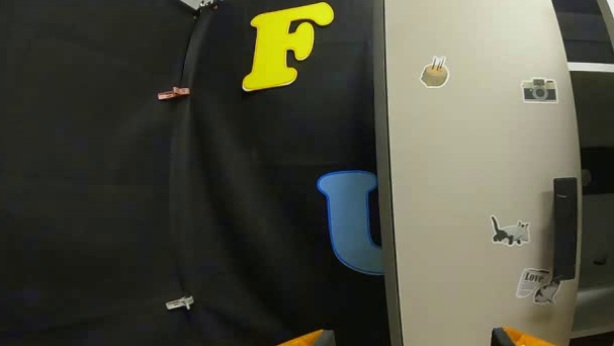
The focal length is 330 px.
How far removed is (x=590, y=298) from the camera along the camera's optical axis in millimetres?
402

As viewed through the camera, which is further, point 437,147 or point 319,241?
point 319,241

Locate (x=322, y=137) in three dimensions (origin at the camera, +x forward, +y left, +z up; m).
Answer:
(0.866, -0.038, 0.107)

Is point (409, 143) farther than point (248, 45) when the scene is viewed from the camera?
No

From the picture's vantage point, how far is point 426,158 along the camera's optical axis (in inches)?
15.79

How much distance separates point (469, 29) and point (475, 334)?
1.647ft

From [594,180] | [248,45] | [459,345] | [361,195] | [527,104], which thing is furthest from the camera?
[248,45]

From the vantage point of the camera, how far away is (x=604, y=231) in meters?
0.500

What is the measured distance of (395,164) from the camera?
0.418 m

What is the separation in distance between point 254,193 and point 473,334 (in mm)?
714

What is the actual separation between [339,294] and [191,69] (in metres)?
0.923

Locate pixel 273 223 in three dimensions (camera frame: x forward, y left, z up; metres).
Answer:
(0.923, 0.100, -0.157)

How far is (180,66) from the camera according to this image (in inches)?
40.11

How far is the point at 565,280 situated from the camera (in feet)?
0.943

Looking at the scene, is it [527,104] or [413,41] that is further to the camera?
[413,41]

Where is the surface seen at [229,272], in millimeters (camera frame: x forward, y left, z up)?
(994, 269, -347)

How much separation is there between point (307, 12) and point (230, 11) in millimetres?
310

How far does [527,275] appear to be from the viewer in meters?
0.340

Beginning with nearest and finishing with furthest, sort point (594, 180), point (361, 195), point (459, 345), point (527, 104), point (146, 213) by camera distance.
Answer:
point (527, 104)
point (459, 345)
point (594, 180)
point (361, 195)
point (146, 213)

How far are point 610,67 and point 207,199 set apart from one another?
107.3 centimetres

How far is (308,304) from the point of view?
89.6 centimetres

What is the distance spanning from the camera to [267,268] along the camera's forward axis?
3.080 ft

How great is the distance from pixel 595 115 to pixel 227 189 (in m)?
1.009
